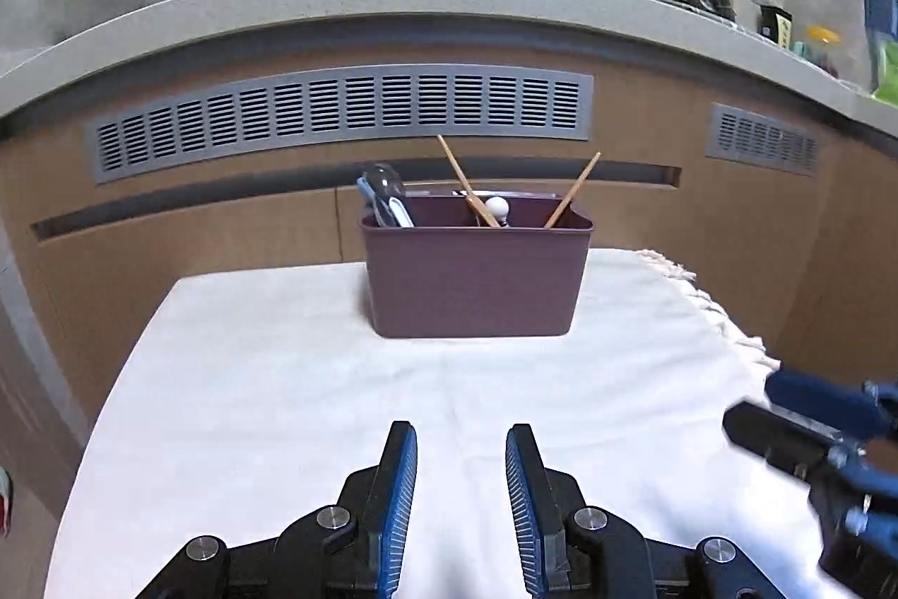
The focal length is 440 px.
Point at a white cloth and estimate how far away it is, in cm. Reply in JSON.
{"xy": [258, 386], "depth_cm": 31.7}
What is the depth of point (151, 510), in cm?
21.2
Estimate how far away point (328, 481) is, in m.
0.252
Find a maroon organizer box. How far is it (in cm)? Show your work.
Pixel: (442, 278)
Edge pixels: (367, 267), (584, 262)
Span in the image = √((584 - 367)² + (267 - 262)²) = 217 px
Physical span ≈ 17.7 cm
Distance from the camera = focal length × physical span / span in the image = 440 × 17.7 / 217 = 35.9 cm
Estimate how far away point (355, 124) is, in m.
0.408
